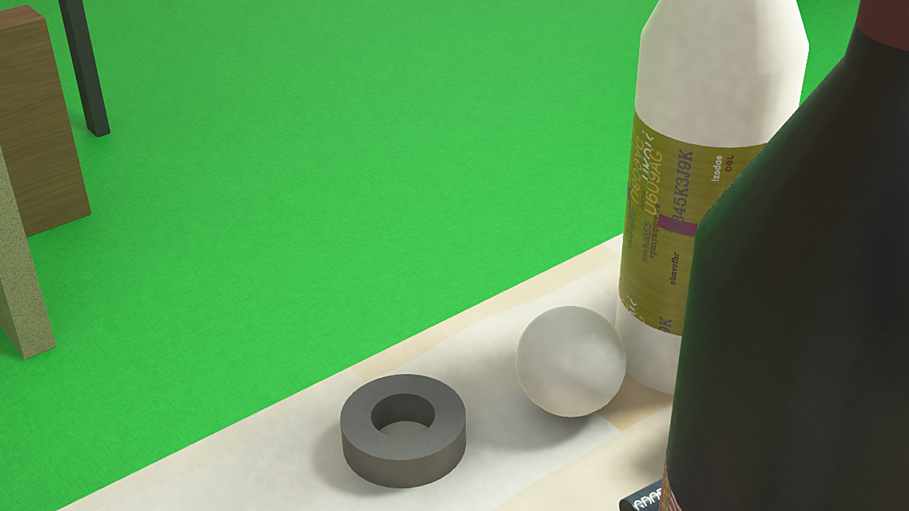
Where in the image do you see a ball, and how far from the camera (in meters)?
(570, 360), 0.537 meters

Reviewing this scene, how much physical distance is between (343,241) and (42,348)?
0.61 m

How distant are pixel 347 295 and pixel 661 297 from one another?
61.24 inches

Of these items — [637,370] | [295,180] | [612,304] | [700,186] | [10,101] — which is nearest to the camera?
[700,186]

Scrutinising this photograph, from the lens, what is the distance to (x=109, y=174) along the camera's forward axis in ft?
8.10

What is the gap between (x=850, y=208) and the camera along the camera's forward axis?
245 mm

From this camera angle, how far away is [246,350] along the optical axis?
1.95 metres

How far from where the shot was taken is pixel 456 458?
54.1cm

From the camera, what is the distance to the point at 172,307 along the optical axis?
6.741ft

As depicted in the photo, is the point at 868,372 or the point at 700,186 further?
the point at 700,186

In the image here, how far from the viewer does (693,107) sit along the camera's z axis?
0.49 meters

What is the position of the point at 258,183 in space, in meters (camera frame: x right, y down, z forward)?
(-0.431, -0.159, 2.427)

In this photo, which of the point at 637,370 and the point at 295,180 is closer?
the point at 637,370

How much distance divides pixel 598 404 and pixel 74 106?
247.0 centimetres

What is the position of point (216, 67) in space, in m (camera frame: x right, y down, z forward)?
(-0.635, -0.502, 2.933)

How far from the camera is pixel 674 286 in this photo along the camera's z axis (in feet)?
1.79

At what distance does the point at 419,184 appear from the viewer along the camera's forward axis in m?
2.42

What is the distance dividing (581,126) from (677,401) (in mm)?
2356
